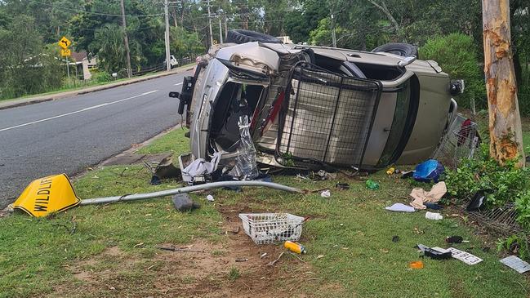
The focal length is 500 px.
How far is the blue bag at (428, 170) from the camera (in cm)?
609.0
